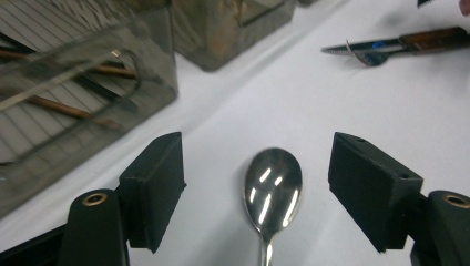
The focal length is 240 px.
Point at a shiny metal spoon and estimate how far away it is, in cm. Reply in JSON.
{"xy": [273, 185], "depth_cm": 14.5}
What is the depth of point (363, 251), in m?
0.141
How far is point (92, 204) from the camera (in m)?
0.063
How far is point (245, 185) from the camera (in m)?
0.150
